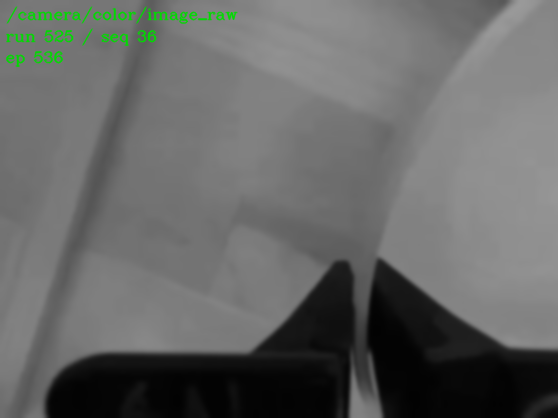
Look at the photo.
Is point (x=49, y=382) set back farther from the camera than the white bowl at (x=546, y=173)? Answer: Yes
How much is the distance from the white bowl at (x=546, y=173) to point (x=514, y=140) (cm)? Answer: Roughly 1.9 cm
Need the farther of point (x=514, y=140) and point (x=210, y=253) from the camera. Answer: Point (x=210, y=253)
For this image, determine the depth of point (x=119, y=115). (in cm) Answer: Roughly 14.7 cm
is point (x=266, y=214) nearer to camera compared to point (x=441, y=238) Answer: No
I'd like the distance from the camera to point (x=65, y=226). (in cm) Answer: Roughly 15.7 cm
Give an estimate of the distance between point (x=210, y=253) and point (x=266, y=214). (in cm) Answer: Roughly 2.8 cm
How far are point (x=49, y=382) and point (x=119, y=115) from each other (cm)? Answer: Roughly 12.0 cm
